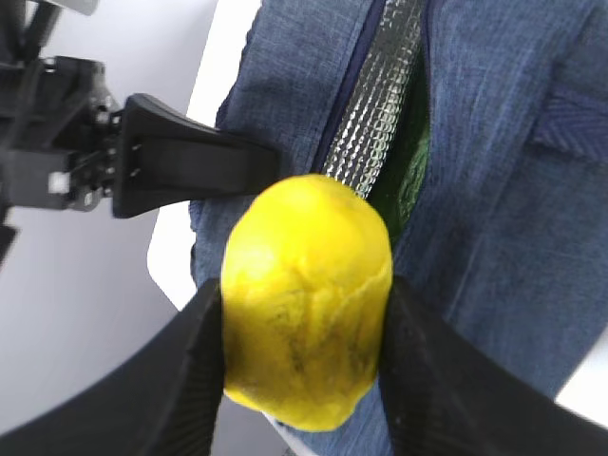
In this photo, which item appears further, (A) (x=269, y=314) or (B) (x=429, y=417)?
(A) (x=269, y=314)

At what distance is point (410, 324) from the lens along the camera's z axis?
0.302ft

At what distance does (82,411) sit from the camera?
6.5 cm

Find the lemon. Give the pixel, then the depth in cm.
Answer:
(306,304), 10.4 cm

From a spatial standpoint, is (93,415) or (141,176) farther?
(141,176)

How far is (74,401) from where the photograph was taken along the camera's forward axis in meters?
0.069

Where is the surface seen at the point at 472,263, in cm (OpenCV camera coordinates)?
(5.0, 1.6, 14.1)

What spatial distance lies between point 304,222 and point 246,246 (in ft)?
0.048

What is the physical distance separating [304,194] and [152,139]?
0.101 meters

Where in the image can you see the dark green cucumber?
(410, 151)

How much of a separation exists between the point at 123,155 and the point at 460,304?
137mm

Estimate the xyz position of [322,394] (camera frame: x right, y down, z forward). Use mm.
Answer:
(4, 42, 107)

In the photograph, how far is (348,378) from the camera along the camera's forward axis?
0.357 feet

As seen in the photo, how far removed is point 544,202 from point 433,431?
0.293 ft

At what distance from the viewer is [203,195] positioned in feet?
0.657

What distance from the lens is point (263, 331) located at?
0.346ft

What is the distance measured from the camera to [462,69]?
0.137 meters

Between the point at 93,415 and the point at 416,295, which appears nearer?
the point at 93,415

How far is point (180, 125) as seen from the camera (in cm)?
18.9
